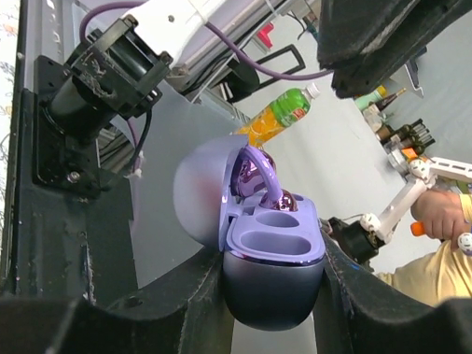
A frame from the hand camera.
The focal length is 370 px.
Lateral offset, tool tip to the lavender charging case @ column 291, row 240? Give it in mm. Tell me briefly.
From here, 5 mm right.

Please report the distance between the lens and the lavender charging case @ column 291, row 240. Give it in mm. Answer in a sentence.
It's about 100 mm away.

